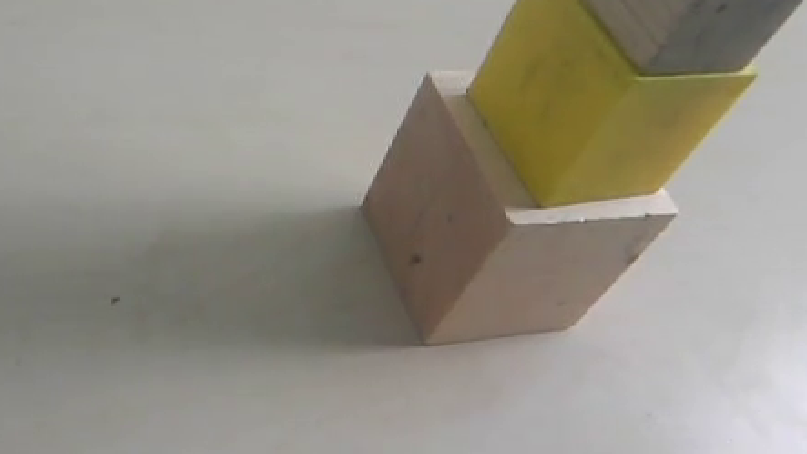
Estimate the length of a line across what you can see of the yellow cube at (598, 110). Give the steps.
Real span ≈ 8.1 cm
Edge pixels: (490, 49), (684, 159)
Apparent span = √((684 − 490)² + (159 − 49)²) = 223 px
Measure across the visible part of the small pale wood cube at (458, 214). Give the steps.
Real span ≈ 10.8 cm
Edge pixels: (381, 166), (596, 299)
Apparent span = √((596 − 381)² + (299 − 166)²) = 253 px
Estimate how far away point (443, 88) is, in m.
0.344
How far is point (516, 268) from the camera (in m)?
0.338
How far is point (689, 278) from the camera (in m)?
0.454
